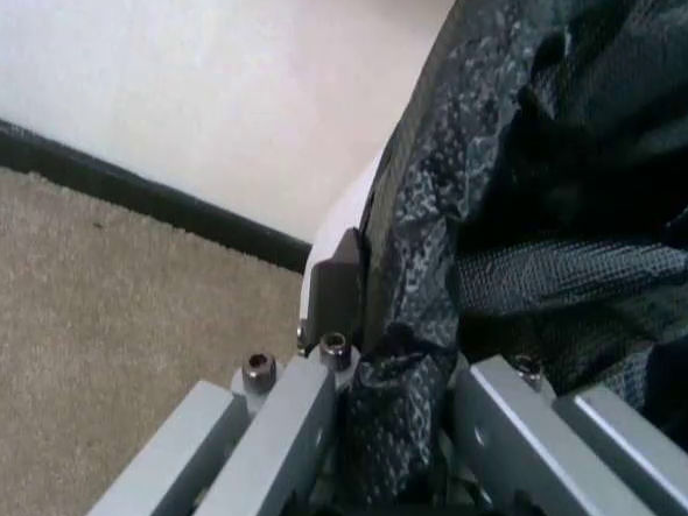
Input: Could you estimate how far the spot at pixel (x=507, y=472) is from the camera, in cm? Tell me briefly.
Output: From where the picture was taken, the spot at pixel (x=507, y=472) is about 7.5 cm away.
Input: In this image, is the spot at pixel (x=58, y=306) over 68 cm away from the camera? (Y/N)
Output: N.
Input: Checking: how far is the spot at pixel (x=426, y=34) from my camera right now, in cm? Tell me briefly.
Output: The spot at pixel (x=426, y=34) sits 37.4 cm from the camera.
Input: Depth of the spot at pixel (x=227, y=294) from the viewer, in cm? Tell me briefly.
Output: The camera sees the spot at pixel (x=227, y=294) at a depth of 52.9 cm.
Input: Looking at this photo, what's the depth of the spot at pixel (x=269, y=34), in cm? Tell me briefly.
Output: The spot at pixel (x=269, y=34) sits 36.0 cm from the camera.
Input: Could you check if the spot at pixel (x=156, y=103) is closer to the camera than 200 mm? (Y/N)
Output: N.
